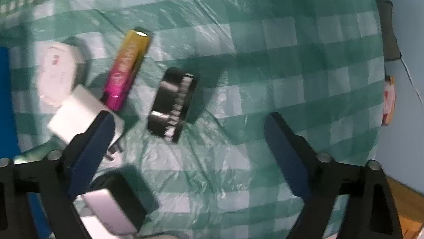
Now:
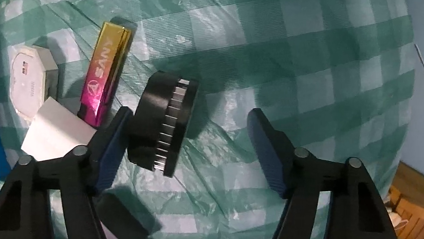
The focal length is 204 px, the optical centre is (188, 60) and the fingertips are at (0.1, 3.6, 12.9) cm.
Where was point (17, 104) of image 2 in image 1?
[44, 90]
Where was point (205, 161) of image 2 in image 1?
[200, 143]
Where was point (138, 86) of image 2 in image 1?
[151, 80]
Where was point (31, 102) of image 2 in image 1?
[60, 89]
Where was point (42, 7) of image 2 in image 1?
[73, 12]
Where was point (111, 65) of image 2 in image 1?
[133, 62]
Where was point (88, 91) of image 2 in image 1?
[111, 82]
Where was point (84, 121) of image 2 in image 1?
[106, 105]
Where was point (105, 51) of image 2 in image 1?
[128, 51]
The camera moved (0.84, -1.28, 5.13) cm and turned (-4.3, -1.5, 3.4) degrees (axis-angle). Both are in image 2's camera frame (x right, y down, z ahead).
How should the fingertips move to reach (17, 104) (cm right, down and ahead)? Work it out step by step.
Same point in image 1: (44, 90)
Lens distortion: too large to triangulate
Depth by eye ≈ 14.2 cm
Right of the camera ≈ -16.6 cm
Down from the camera ≈ 4.3 cm
Offset = (right, down, depth) − fingertips = (-16.6, 4.3, 14.2) − (0.1, 3.6, 12.9) = (-16.7, 0.7, 1.3) cm
Is that point where the fingertips would close? no
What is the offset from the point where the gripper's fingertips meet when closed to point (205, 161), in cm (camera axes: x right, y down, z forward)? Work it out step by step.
Same point in image 1: (200, 143)
Lens distortion: too large to triangulate
Depth by eye ≈ 15.1 cm
Right of the camera ≈ 1.4 cm
Down from the camera ≈ 8.3 cm
Offset = (right, down, depth) − fingertips = (1.4, 8.3, 15.1) − (0.1, 3.6, 12.9) = (1.3, 4.7, 2.2) cm
Is that point where the fingertips would close? no
